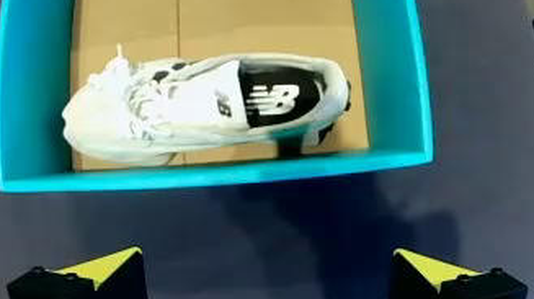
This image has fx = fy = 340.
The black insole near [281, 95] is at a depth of 33.5 centimeters.
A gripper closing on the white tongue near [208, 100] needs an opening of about 4.4 centimeters.
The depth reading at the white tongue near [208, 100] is 27.2 centimeters.
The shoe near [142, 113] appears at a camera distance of 28.7 centimeters.
